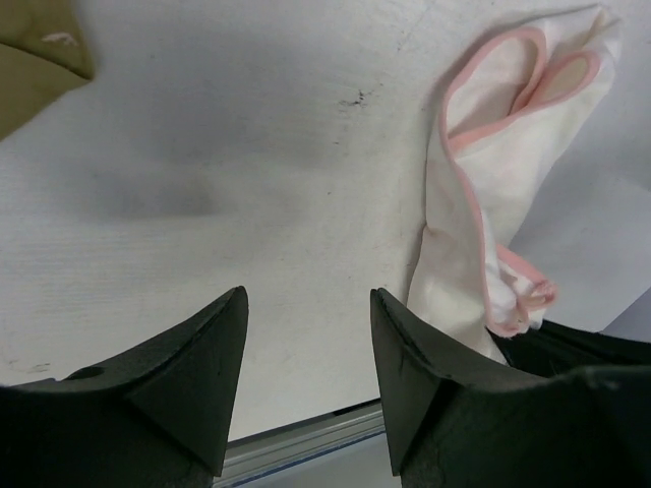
| closer to viewer the spot at pixel (413, 34) vs the spot at pixel (373, 239) | spot at pixel (413, 34) |
| closer to viewer the spot at pixel (242, 62) vs the spot at pixel (359, 384) | spot at pixel (242, 62) |
| excess range of the spot at pixel (634, 49) relative to the spot at pixel (50, 190) (cm) | 8.7 |
| the spot at pixel (194, 425) range from camera (cm) | 9.0 |
